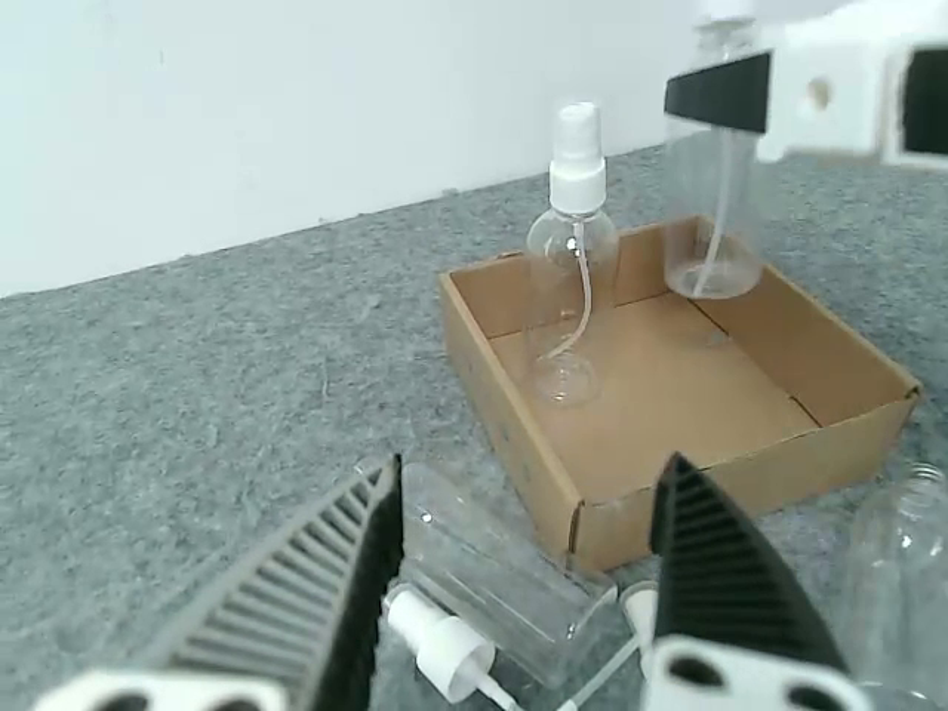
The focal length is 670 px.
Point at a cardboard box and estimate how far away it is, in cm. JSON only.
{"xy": [511, 408], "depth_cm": 24.4}
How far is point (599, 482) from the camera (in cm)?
27.9
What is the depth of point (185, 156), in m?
0.412
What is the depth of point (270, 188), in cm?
44.1
